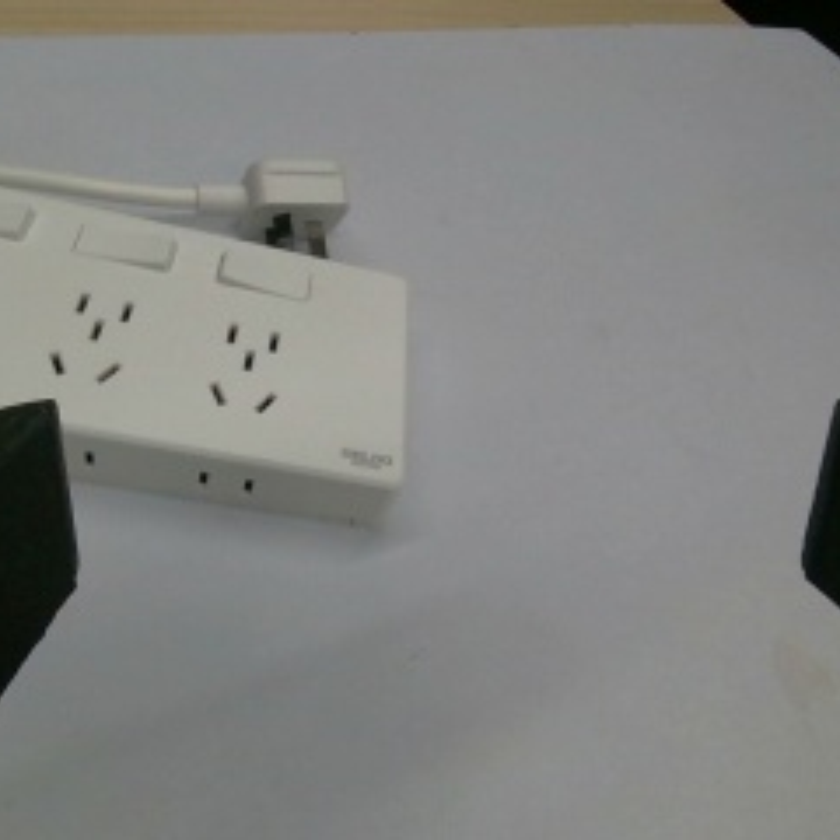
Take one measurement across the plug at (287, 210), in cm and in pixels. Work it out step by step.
Actual size ≈ 3.5 cm
Edge pixels: (246, 210), (344, 210)
Size in pixels = 344 - 246 = 98 px
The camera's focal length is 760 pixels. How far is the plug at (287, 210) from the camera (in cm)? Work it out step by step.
Distance = focal length * actual size / size in pixels = 760 * 3.5 / 98 = 27.1 cm
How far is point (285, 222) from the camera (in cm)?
27.0
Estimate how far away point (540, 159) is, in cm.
37.1
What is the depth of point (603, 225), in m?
0.35
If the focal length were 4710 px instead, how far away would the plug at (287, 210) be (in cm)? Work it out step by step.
Distance = focal length * actual size / size in pixels = 4710 * 3.5 / 98 = 168.2 cm
